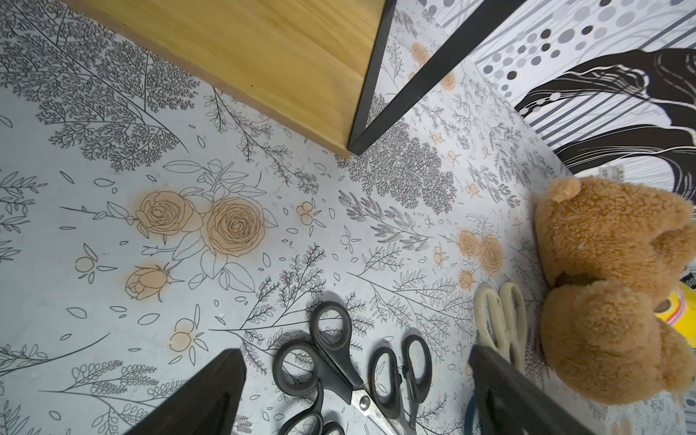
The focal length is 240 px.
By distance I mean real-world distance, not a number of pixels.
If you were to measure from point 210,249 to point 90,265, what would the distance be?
5.7 cm

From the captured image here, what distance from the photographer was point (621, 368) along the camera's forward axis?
234 mm

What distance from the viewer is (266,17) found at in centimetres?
19.9

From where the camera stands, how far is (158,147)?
15.9cm

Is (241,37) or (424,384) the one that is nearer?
(241,37)

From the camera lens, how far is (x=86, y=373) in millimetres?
126

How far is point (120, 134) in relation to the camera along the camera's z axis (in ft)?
0.494

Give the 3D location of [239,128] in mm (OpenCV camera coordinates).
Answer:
(-85, -64, 185)

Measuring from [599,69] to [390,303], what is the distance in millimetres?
412

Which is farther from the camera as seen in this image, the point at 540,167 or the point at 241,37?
the point at 540,167

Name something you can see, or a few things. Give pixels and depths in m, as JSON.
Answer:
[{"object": "brown teddy bear", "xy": [610, 263], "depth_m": 0.266}]

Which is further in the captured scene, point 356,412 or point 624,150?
point 624,150

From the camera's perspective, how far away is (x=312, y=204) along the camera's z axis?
20.1cm

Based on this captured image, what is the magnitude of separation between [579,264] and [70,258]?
44.1cm

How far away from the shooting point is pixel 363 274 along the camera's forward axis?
0.211m

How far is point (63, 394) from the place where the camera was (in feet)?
0.399

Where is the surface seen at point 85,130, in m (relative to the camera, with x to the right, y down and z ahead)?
(-0.156, -0.049, 0.143)

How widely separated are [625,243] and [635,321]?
83mm
